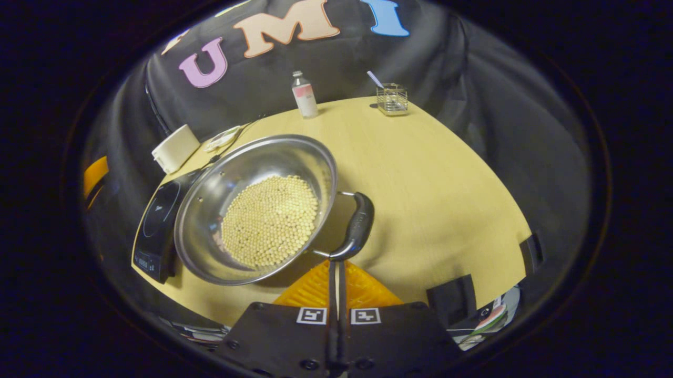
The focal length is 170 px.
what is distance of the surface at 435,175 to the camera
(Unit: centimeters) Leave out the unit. 25.9
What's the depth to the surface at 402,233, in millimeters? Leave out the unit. 205
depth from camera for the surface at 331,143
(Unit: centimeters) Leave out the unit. 38.4
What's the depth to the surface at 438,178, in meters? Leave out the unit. 0.253
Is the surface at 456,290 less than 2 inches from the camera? no
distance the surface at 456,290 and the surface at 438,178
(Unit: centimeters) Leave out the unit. 20.5
